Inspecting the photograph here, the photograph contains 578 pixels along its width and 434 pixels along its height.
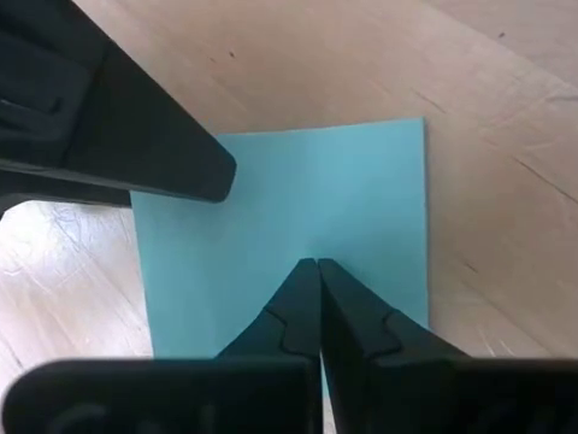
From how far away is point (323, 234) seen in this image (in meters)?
0.10

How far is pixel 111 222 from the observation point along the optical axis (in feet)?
0.49

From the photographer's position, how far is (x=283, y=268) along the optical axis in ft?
0.35

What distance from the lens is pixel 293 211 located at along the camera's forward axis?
104 mm

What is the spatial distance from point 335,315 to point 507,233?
1.63 inches

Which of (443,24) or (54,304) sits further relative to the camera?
(54,304)

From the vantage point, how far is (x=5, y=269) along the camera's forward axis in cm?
19.4

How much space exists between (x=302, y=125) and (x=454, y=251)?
5.0cm

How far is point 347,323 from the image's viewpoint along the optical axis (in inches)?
2.75

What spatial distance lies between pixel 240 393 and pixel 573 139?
0.08m

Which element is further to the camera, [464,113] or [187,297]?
[187,297]

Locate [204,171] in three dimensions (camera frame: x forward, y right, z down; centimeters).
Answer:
(9.8, -2.1, -1.1)

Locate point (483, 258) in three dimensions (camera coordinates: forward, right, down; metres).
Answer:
(0.087, 0.043, 0.009)

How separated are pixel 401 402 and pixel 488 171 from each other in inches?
2.16

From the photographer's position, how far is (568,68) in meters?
0.08

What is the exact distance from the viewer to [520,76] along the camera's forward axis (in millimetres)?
80

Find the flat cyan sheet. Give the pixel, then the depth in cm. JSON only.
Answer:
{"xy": [314, 241], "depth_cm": 10.2}

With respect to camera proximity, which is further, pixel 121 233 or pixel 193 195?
pixel 121 233
